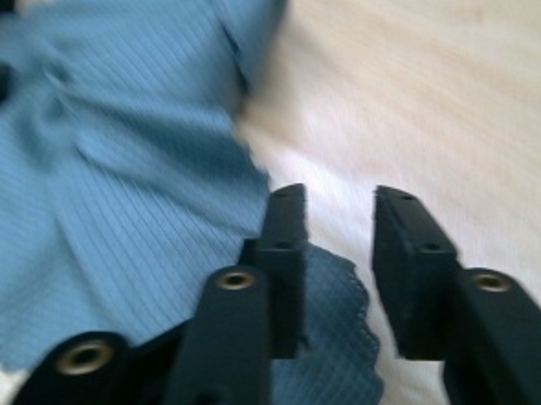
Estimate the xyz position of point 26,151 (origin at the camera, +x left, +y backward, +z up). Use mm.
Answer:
(96, -167, 20)

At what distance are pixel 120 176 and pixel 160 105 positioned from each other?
0.099ft

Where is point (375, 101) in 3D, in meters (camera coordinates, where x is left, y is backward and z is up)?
(-0.043, -0.159, 0.041)

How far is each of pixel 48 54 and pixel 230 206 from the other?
0.400ft

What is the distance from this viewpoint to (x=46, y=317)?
122 mm

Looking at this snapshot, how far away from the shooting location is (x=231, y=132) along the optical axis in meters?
0.14

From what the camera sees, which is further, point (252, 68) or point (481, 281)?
point (252, 68)

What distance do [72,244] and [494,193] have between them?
0.466 feet

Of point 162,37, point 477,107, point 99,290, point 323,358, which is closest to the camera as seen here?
point 323,358

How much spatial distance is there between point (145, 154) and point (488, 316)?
0.12 m

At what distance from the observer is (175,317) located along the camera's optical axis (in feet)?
0.35

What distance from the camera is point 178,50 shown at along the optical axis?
0.17 metres

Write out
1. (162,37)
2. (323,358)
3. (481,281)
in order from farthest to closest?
1. (162,37)
2. (323,358)
3. (481,281)

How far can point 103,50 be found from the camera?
17.9 centimetres

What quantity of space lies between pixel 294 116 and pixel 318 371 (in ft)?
0.33

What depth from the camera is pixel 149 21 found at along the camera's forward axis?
0.608 ft

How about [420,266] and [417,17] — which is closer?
[420,266]

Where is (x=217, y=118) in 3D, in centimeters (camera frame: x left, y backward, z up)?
(1.8, -14.1, 2.9)

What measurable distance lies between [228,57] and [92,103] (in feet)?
0.19

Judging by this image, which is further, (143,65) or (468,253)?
(143,65)

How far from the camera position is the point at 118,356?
6.0cm

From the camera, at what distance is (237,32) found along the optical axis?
17.0 cm

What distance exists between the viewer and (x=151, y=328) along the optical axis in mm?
106
